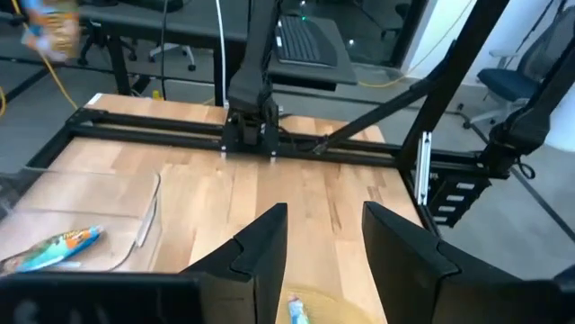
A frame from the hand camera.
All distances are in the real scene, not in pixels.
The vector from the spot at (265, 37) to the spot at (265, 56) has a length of 1.3 inches.
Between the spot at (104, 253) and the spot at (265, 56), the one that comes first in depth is the spot at (104, 253).
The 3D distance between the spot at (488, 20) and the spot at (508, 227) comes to 71.6 inches.
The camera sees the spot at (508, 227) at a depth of 71.4 inches.
